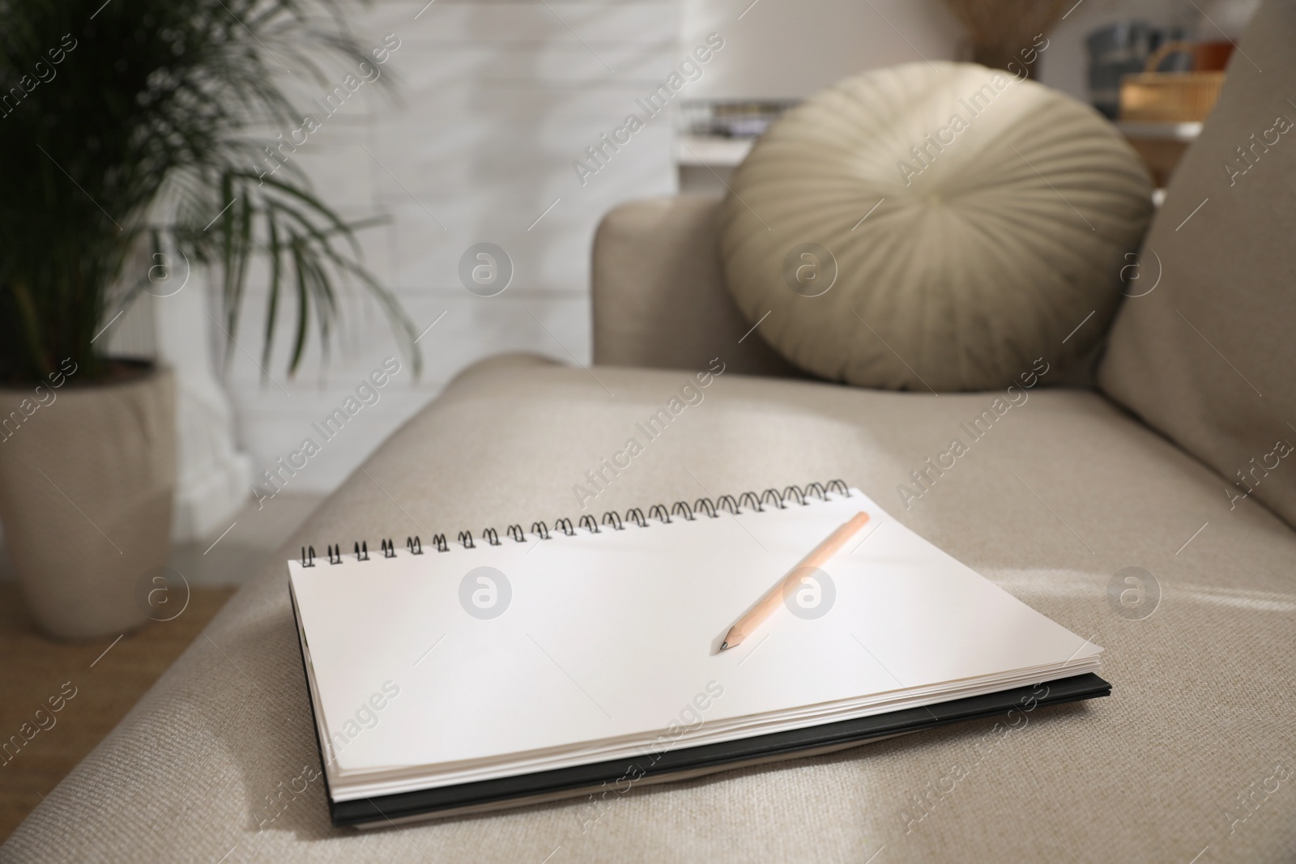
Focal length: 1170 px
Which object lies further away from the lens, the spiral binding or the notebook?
That's the spiral binding.

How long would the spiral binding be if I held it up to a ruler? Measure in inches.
8.2 inches or so.

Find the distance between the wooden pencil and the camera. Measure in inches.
The wooden pencil sits about 14.9 inches away.

